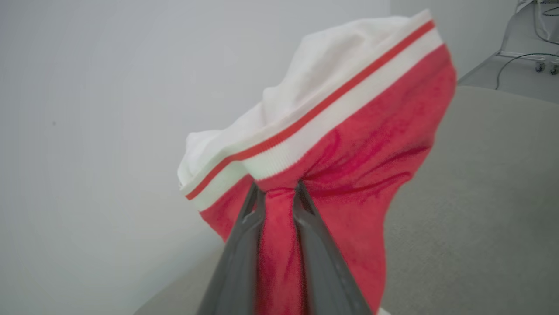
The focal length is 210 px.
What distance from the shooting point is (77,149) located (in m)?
0.35

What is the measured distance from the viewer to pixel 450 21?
2.261 ft

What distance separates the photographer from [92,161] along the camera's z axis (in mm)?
369

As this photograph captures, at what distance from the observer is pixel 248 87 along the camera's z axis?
1.479 feet

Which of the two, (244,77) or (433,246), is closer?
(433,246)

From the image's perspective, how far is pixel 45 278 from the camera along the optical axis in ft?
1.33

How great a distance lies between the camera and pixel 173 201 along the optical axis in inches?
18.63

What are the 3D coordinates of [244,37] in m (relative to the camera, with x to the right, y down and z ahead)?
(-0.065, -0.216, 0.406)

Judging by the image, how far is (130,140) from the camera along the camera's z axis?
1.263ft

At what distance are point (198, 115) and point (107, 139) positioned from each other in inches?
6.32

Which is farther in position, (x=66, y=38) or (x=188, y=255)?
(x=188, y=255)

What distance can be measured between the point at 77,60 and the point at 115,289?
513 mm

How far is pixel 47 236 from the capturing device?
14.91 inches

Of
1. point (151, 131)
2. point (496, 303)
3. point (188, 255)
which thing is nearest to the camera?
point (496, 303)

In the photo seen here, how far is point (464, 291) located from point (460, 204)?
143 mm

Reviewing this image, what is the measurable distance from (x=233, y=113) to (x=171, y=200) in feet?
0.77

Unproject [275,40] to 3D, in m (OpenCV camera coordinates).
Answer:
(-0.005, -0.225, 0.437)

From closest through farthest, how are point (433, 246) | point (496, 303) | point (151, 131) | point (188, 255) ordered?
point (496, 303)
point (433, 246)
point (151, 131)
point (188, 255)

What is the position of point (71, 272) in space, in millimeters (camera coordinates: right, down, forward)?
(-439, 260, 428)

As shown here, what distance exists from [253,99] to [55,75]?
1.063ft

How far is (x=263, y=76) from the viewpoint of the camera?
17.92 inches

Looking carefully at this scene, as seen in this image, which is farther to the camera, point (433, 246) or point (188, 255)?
point (188, 255)

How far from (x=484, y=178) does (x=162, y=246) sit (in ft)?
2.27
